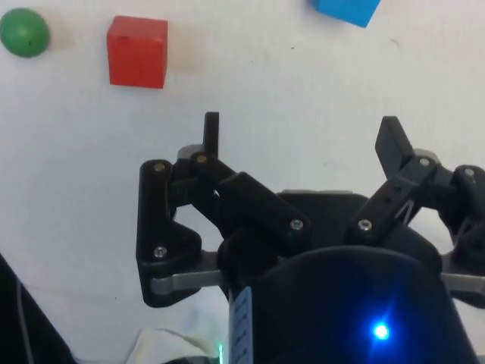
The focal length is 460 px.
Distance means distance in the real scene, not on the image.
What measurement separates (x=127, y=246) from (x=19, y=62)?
279 mm

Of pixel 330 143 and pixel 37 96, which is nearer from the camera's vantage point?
pixel 37 96

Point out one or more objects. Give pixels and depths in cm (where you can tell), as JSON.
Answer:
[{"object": "green ball", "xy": [25, 31], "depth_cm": 41.6}, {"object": "red cube", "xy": [136, 52], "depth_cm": 42.2}, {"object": "blue cube", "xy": [345, 10]}]

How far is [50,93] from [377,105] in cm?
35.8

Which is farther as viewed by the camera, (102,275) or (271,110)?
(102,275)

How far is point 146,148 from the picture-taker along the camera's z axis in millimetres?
547

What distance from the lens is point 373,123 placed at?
1.762ft

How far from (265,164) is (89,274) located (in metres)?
0.32

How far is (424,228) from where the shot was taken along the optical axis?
645mm

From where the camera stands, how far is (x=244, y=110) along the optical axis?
51.9cm

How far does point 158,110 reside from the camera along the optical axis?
515 millimetres

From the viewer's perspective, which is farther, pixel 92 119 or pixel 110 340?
pixel 110 340

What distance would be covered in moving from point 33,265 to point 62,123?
0.25 metres

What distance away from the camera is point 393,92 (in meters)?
0.51

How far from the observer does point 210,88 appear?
50.1cm

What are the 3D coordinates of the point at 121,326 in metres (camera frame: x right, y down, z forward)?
(-0.202, 0.225, 0.765)

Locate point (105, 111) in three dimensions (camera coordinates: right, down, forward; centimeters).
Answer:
(-15.4, -8.8, 51.3)

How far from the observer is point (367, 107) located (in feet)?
1.72
